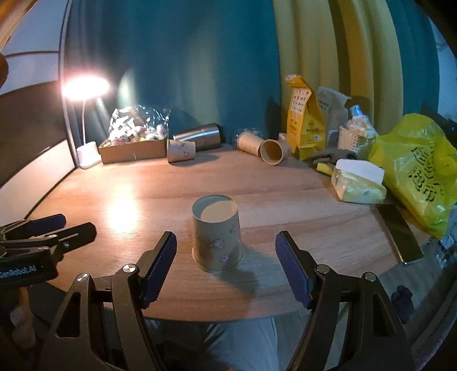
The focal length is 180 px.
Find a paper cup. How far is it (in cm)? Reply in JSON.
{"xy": [218, 247], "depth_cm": 19.4}
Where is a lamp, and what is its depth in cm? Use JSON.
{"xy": [96, 85], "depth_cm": 43.1}
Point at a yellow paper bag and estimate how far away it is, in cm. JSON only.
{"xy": [305, 120], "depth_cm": 45.9}
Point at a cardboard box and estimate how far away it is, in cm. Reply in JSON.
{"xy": [146, 149], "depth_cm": 53.8}
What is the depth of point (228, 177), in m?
0.434
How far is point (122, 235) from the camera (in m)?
0.263
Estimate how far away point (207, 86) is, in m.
0.560
